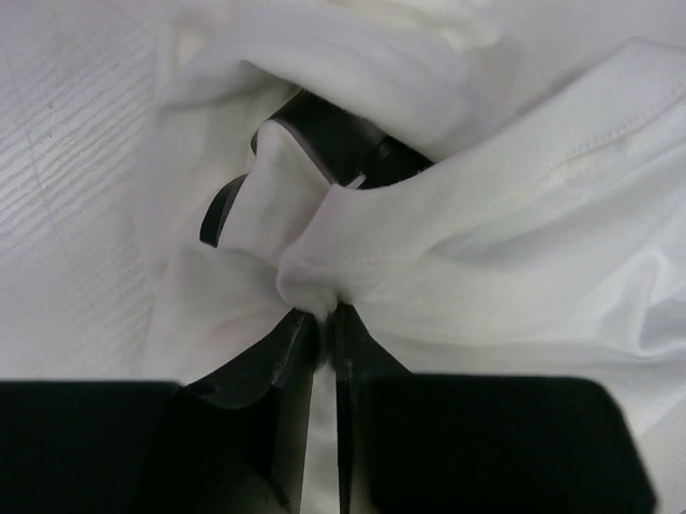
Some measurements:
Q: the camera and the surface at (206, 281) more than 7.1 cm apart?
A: yep
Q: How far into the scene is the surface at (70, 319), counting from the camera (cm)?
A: about 15.6 cm
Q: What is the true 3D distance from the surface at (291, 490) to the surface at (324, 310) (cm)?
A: about 5.6 cm
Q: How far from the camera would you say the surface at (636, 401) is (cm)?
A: about 17.2 cm
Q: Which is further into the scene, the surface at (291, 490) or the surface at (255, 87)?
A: the surface at (255, 87)
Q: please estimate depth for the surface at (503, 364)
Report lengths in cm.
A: about 16.4 cm
